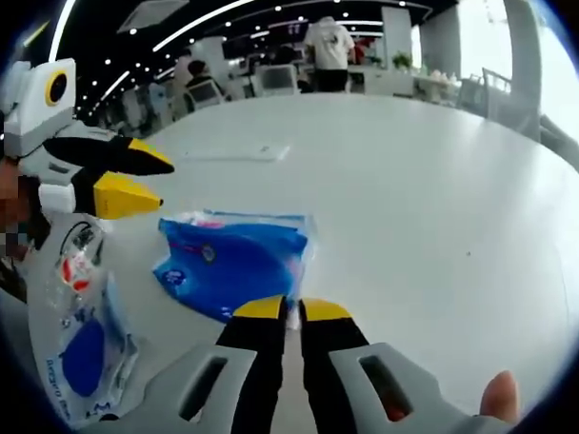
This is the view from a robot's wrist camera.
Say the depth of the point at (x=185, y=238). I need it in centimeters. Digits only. 15.6
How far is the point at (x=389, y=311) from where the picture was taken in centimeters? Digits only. 11.7
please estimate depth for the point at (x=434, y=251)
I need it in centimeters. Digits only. 14.2
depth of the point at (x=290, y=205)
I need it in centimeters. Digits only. 21.5
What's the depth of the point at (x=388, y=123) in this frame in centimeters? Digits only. 37.8
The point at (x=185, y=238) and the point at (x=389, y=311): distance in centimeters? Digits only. 16.9
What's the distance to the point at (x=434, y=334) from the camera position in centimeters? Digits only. 9.4
